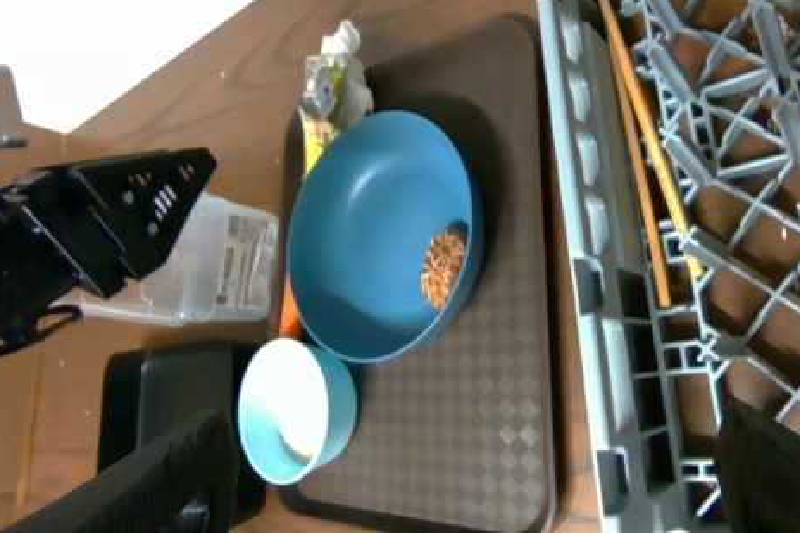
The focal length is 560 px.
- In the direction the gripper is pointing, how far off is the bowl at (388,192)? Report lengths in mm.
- Approximately 406 mm.
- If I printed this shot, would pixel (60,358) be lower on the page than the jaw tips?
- No.
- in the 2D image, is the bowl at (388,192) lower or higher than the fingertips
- The bowl at (388,192) is higher in the 2D image.
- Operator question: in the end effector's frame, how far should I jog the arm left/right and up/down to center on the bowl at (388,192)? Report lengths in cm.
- Move 8.6 cm left and 9.3 cm down.
